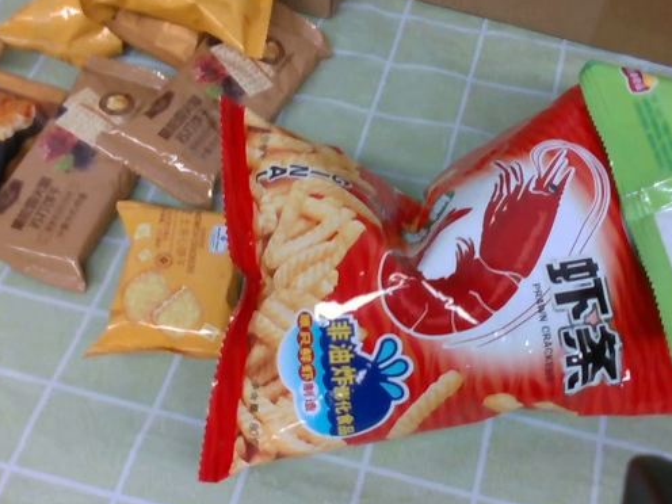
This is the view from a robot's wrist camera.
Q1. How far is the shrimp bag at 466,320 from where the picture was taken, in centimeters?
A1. 30.6

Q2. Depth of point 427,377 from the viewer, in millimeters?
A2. 308

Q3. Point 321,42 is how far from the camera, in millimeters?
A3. 470

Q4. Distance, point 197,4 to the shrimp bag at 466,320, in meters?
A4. 0.228

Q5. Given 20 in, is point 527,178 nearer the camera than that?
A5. Yes.

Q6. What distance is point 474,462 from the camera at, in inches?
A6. 13.6

